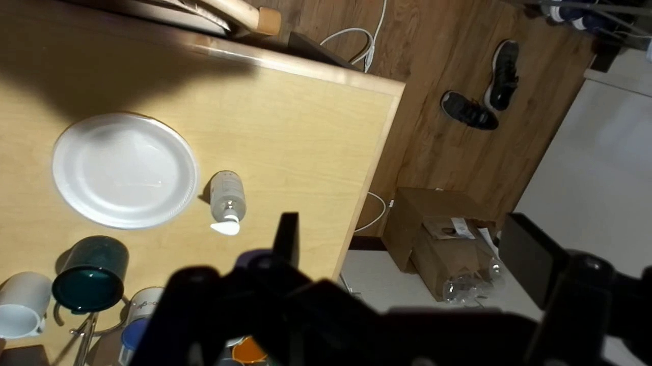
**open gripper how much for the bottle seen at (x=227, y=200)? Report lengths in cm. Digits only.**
5.8

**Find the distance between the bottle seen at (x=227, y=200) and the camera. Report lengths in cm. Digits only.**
61.1

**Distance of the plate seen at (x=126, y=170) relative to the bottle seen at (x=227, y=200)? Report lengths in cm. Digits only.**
18.7

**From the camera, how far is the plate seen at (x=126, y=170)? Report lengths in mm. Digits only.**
633

